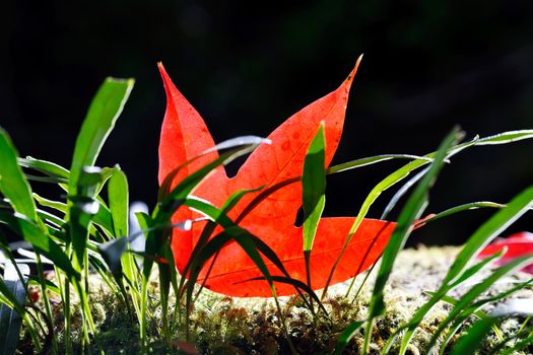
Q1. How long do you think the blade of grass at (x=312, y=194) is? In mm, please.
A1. 49mm.

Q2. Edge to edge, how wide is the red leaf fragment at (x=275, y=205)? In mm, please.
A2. 86mm.

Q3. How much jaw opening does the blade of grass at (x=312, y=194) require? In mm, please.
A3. 7mm.

